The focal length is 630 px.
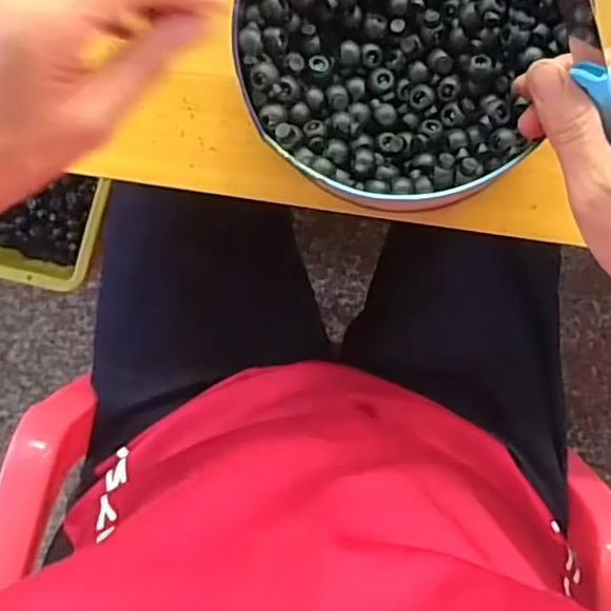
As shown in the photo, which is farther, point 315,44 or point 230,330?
point 230,330

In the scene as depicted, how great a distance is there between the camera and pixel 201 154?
0.392 metres

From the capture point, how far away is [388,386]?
0.472 m

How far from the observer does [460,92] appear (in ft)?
1.113

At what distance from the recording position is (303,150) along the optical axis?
1.142ft

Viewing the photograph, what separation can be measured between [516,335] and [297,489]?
27.3 centimetres

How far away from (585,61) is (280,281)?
358 mm

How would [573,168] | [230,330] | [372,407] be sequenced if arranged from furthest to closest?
[230,330] → [372,407] → [573,168]

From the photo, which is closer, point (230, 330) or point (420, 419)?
point (420, 419)

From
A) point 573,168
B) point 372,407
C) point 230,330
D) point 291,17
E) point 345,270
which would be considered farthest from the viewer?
point 345,270

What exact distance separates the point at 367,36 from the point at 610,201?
0.589ft

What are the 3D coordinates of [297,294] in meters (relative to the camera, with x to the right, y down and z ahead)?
(-0.005, -0.014, 0.581)

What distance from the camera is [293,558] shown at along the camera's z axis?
0.845 ft

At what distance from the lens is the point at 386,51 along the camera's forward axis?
353 mm

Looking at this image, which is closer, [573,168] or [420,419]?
[573,168]

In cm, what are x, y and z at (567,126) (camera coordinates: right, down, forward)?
(11.6, -7.9, 25.8)

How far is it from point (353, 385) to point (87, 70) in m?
0.281

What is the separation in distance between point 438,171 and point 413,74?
6.4 cm

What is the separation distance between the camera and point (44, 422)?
1.587 ft

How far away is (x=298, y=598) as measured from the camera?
9.37 inches

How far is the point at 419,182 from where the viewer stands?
339 millimetres

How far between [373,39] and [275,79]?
0.218 ft

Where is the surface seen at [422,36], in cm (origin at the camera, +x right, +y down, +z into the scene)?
(6.8, -15.7, 34.1)
